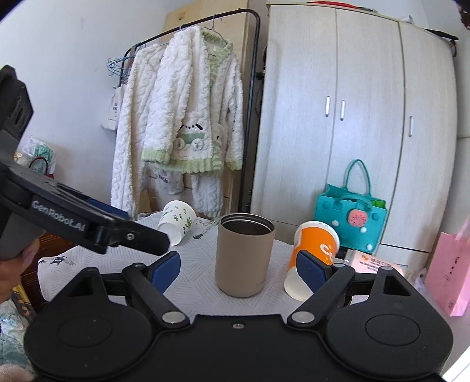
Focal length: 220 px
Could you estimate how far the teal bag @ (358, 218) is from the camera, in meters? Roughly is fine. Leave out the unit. 0.72
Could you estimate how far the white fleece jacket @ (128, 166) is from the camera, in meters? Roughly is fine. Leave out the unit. 0.87
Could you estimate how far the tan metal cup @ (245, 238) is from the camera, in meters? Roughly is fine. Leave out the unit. 0.25
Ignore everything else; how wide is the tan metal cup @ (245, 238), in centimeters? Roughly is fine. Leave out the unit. 7
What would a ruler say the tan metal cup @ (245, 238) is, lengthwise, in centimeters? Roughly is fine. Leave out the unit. 12
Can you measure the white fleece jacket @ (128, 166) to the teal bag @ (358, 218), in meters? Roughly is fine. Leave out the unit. 0.96
